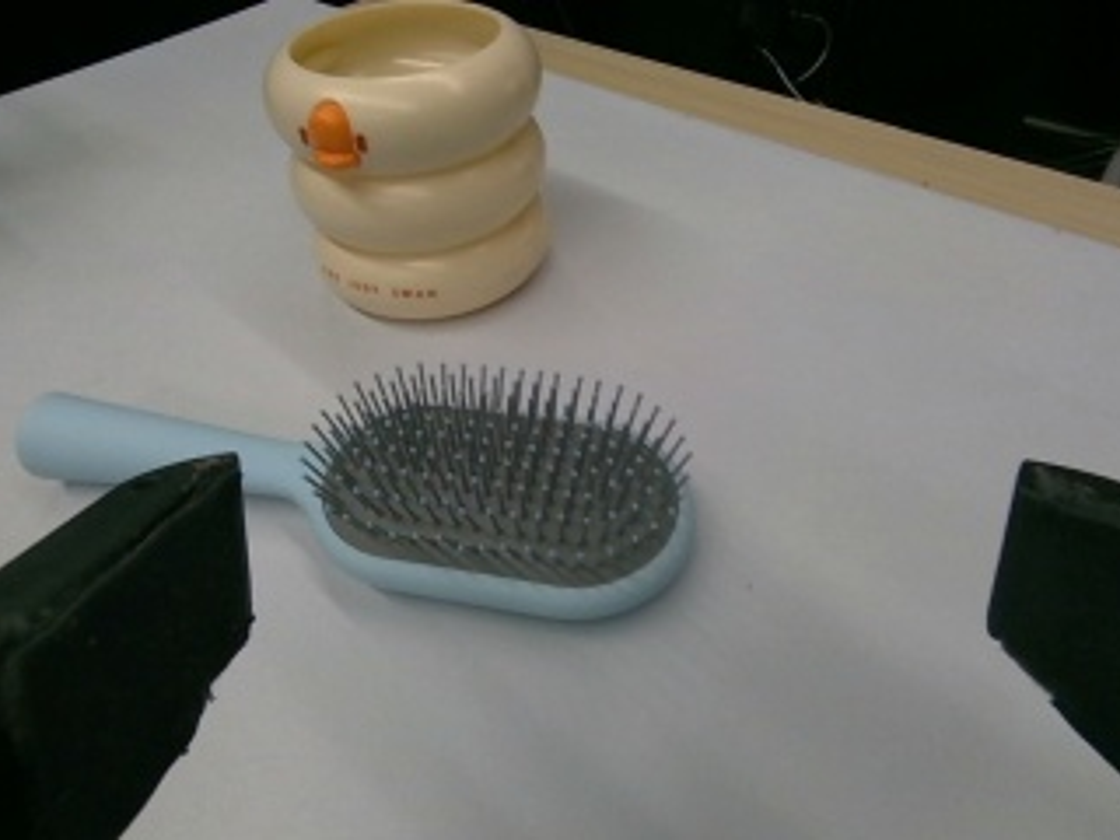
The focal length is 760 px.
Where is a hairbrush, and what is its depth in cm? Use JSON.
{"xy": [484, 481], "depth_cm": 22.0}
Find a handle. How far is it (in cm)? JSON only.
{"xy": [92, 442], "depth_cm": 25.5}
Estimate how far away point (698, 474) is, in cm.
25.5
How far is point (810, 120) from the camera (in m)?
0.466
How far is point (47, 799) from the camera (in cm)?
5.8
